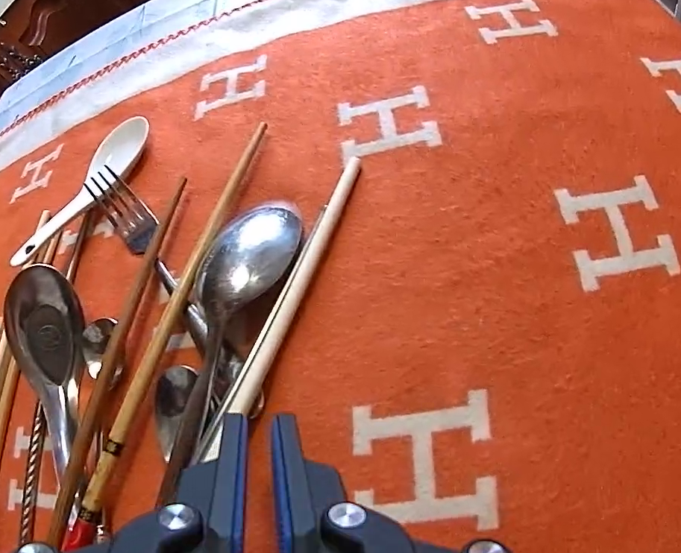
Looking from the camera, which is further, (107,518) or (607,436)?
(107,518)

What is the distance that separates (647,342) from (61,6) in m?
1.129

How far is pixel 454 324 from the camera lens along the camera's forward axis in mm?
154

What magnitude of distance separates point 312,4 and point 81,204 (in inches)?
8.19

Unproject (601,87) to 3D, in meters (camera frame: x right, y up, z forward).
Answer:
(0.133, 0.094, 0.186)

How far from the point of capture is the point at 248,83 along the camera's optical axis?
25.5 centimetres

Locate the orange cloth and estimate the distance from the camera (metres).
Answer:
[591,152], 0.171 metres

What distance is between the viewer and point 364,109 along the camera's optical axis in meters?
0.216

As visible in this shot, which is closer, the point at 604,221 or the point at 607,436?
the point at 607,436

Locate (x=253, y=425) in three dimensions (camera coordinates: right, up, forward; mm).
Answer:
(-30, -54, 155)

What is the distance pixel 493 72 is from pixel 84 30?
3.328 feet

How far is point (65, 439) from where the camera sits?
164 millimetres

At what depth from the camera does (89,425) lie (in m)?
0.156

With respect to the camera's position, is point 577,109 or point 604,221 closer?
point 604,221

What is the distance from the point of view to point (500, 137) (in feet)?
0.612

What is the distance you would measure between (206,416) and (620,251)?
16.5 centimetres

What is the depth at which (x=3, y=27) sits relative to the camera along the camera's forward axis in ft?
1.851

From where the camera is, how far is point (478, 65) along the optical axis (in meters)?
0.212
